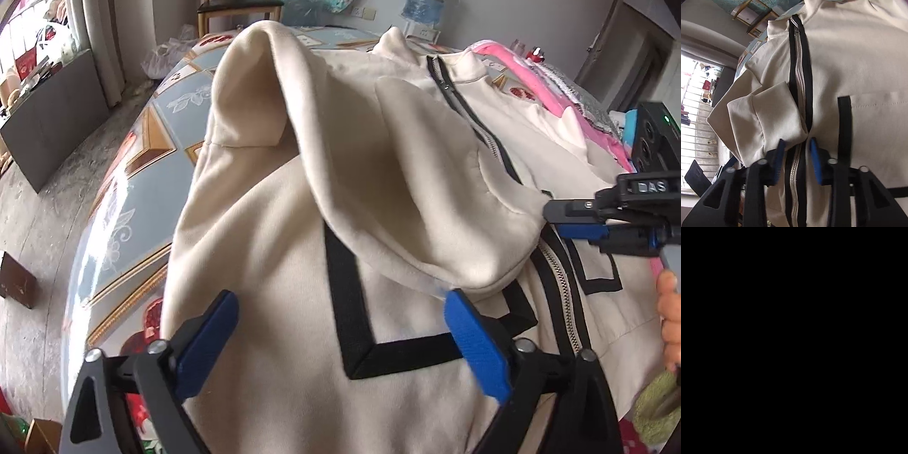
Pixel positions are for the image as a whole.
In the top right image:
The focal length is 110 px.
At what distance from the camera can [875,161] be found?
7.8 cm

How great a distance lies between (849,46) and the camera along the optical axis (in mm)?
111

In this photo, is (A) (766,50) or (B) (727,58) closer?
(A) (766,50)

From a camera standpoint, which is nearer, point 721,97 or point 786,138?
point 786,138

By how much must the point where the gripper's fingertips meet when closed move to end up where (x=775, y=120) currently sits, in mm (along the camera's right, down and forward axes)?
(-27, -30, 12)

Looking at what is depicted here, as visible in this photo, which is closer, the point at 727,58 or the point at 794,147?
the point at 794,147

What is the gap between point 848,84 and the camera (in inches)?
4.27

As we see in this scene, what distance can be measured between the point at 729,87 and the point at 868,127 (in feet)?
5.004

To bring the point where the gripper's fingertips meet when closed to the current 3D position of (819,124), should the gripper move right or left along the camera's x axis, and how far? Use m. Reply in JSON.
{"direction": "right", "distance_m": 0.026}

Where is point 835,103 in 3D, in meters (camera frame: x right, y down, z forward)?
(0.046, -0.011, 0.114)

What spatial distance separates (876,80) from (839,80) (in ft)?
0.151

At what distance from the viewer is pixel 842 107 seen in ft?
0.359

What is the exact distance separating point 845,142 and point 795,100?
0.086 meters

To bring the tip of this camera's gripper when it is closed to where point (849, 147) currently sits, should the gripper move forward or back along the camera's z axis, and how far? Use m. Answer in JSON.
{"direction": "back", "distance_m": 0.031}

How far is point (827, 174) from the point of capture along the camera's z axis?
2.69 inches

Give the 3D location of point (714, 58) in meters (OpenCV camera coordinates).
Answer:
(-1.065, -0.734, 1.005)

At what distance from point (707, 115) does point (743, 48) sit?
162.6 centimetres

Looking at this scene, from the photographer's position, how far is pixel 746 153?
0.508 feet

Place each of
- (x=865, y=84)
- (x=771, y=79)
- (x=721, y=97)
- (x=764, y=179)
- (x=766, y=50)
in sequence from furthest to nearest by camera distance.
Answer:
(x=721, y=97), (x=766, y=50), (x=771, y=79), (x=865, y=84), (x=764, y=179)

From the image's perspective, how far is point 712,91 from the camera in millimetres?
1089

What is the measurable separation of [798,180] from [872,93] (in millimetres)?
128

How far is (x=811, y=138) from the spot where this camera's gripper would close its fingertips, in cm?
2.1

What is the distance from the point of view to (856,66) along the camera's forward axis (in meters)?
0.104

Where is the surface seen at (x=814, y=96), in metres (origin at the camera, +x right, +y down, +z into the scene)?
(0.025, -0.021, 0.131)

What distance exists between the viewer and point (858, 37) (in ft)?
0.332

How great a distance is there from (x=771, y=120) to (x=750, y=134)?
0.048 meters

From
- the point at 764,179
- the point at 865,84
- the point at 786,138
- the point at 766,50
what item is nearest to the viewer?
the point at 764,179
